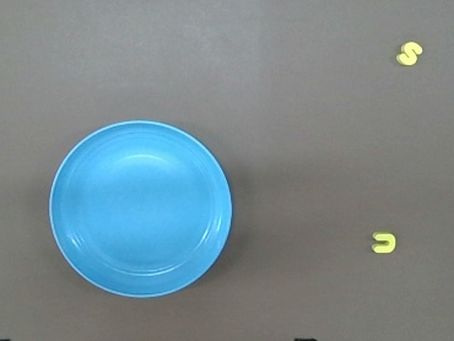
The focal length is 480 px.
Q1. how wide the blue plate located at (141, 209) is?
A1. approximately 199 mm

